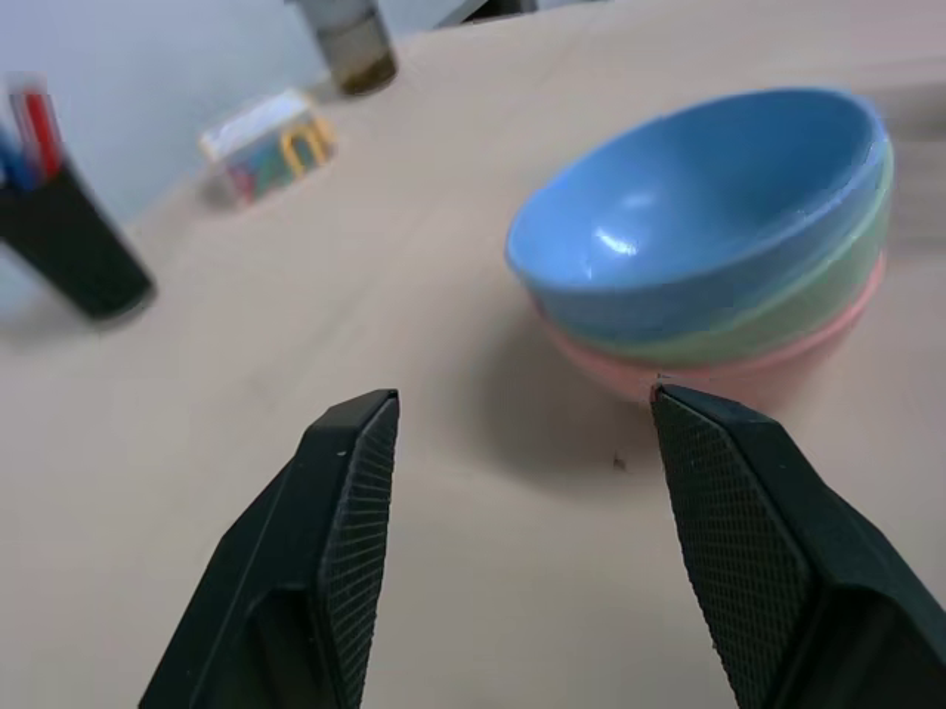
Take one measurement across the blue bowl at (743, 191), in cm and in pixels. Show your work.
Physical size ~ 12.2 cm
Opposite edges: (535, 296), (881, 123)
Size in the image = sqrt((881 - 535)**2 + (296 - 123)**2) = 387 px
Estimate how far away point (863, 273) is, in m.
0.182
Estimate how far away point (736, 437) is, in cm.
7.4
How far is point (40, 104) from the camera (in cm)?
38.6
